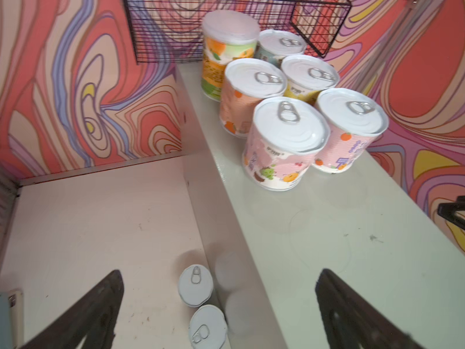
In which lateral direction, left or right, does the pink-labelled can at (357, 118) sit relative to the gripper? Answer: right
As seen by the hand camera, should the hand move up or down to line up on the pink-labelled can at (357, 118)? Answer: up
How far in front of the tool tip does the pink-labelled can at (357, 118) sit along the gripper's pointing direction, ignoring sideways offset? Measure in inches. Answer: 5.9
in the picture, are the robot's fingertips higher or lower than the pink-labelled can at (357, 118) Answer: lower
